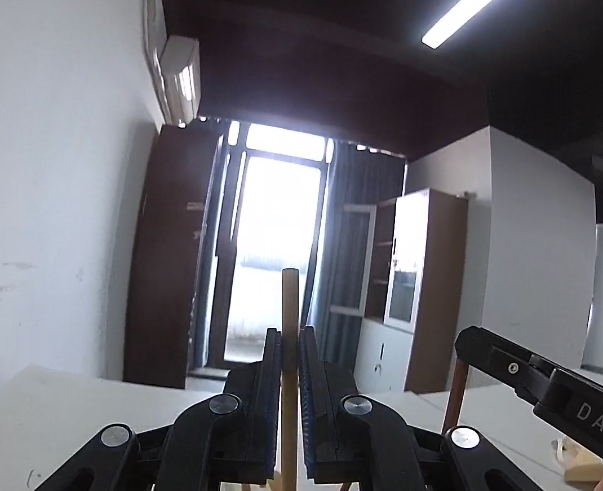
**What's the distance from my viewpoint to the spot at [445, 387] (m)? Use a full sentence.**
Measured from the camera, the spot at [445, 387] is 2.263 m away.

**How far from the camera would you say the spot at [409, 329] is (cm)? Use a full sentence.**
From where the picture was taken, the spot at [409, 329] is about 226.7 cm away.

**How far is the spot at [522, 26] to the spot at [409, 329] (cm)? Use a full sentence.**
The segment joining the spot at [522, 26] and the spot at [409, 329] has a length of 223.2 cm.

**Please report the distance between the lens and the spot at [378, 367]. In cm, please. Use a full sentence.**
Along the camera's viewing axis, the spot at [378, 367] is 256.4 cm out.

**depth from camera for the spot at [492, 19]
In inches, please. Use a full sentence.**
The range from the camera to the spot at [492, 19] is 63.8 in.

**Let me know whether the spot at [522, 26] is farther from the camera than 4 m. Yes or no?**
No

